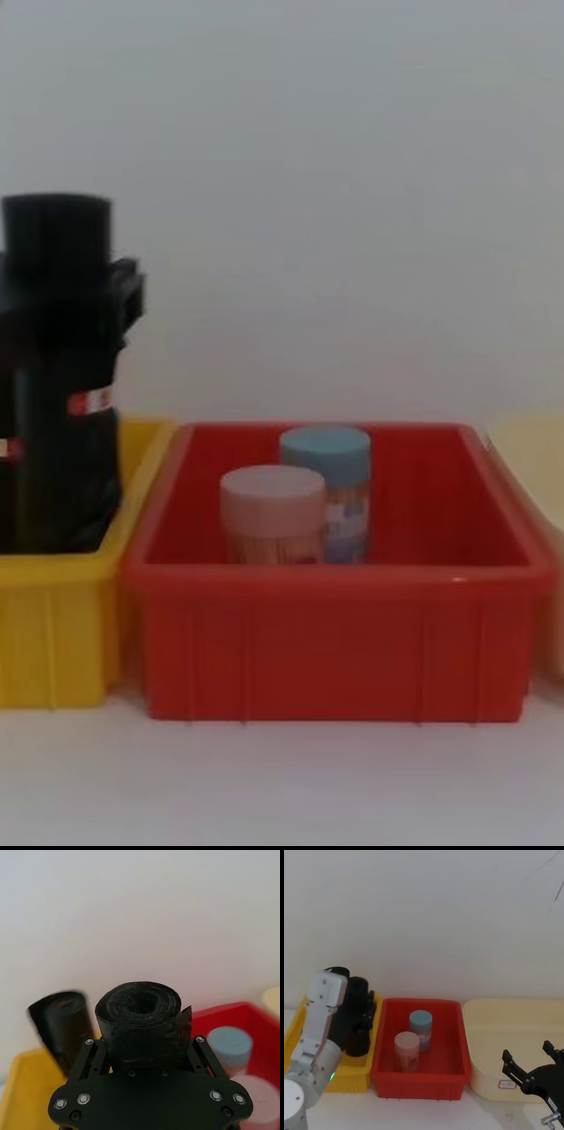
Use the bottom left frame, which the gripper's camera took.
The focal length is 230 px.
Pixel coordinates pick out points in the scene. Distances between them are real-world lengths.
The point at column 267, row 1010 and the point at column 274, row 1114 are twenty-four centimetres apart.
From the camera, the point at column 267, row 1010 is more distant than the point at column 15, row 874 by sixteen centimetres.
Checking the point at column 169, row 899 against the point at column 202, row 964, the one with less depth is the point at column 169, row 899.
For the point at column 274, row 1114 versus the point at column 260, row 862, the deeper object is the point at column 260, row 862.
The point at column 90, row 1054 has a depth from the camera of fifteen centimetres.
